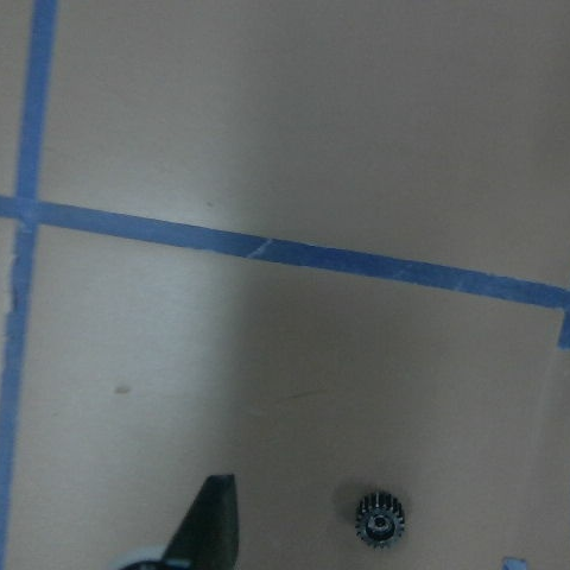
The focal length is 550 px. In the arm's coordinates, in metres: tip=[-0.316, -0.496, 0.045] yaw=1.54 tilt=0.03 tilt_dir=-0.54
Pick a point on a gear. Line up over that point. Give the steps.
Gear: pixel (379, 521)
Where the gripper would land: (389, 397)
Gap right in the picture ≈ -0.004 m
Gap up in the picture ≈ -0.057 m
Picture right, in the arm's axes = (cos(yaw), sin(yaw)) = (cos(1.54), sin(1.54)) = (0.031, 1.000)
Picture up, in the arm's axes = (-sin(yaw), cos(yaw)) = (-1.000, 0.031)
Move = gap right * picture right + gap up * picture up = -0.004 * (0.031, 1.000) + (-0.057) * (-1.000, 0.031) = (0.057, -0.006) m
New position = tip + move = (-0.316, -0.496) + (0.057, -0.006) = (-0.259, -0.502) m
Length of the move = sqrt(0.057^2 + (-0.006)^2) = 0.057 m
Lined up to begin with (within 0.02 m)? 0.057 >= 0.02, so no
